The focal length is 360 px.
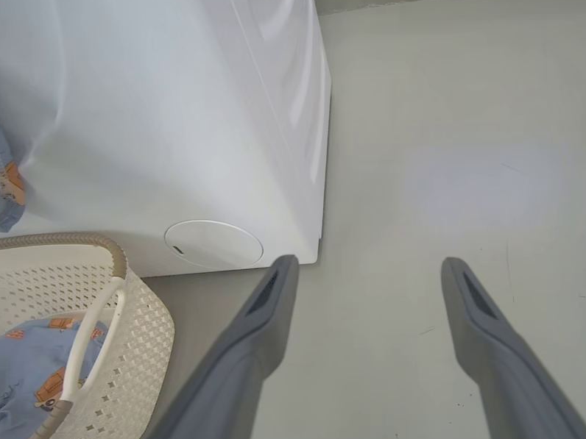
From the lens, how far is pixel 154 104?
270 millimetres

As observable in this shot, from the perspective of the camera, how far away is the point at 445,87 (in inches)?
23.88

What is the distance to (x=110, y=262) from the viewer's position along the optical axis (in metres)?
0.415

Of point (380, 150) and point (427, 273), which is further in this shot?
point (380, 150)

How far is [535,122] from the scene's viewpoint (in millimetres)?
501

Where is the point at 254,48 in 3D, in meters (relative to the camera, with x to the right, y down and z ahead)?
(-0.030, -0.135, 0.291)

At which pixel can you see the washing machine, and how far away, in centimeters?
[181, 91], 25.7 centimeters

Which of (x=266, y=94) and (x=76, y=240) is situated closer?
(x=266, y=94)

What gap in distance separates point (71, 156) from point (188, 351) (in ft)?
0.796

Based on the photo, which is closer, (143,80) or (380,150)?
(143,80)

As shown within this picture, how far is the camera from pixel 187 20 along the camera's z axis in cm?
21.7

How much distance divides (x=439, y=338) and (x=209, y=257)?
0.887 feet

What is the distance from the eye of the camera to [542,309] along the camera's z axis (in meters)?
0.346

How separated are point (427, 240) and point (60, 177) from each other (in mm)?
382

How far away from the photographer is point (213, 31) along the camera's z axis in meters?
0.230

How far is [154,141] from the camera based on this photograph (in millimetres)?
300

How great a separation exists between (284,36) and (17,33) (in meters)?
0.218

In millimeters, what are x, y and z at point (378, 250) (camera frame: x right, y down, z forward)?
(106, 39, 448)
